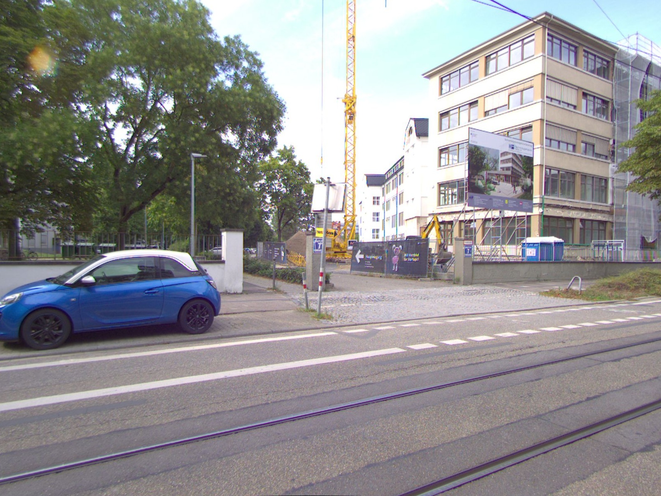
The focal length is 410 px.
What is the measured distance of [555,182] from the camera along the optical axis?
38.3 meters

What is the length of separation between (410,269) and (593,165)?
1238 inches

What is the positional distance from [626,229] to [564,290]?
33.6 meters

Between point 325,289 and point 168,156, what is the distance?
27.8 feet

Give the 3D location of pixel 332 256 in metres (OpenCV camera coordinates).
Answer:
(0.19, 0.88, 45.85)

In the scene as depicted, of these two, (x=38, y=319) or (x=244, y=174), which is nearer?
(x=38, y=319)

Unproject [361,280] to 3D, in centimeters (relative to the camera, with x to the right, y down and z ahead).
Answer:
(132, 134, 1746)

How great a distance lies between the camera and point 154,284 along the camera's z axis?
22.6 feet

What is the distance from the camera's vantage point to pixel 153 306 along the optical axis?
6881mm

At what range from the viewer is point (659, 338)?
7.26 meters

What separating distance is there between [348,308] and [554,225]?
1369 inches

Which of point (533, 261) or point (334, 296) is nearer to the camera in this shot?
point (334, 296)

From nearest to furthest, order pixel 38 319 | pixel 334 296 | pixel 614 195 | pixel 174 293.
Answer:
1. pixel 38 319
2. pixel 174 293
3. pixel 334 296
4. pixel 614 195

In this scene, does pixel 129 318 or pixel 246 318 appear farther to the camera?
pixel 246 318

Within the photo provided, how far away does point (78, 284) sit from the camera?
20.8ft

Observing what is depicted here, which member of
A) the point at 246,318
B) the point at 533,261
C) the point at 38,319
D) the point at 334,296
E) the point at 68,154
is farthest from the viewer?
the point at 533,261

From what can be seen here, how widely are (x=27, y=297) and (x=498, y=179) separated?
19.5 m

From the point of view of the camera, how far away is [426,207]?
47.4m

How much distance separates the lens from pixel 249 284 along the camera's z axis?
13.9 metres

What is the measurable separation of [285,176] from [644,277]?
1211 inches

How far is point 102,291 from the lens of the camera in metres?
6.44

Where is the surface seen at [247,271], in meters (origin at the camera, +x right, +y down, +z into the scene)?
(-4.16, 1.11, 20.11)

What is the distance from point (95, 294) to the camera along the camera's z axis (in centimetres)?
637
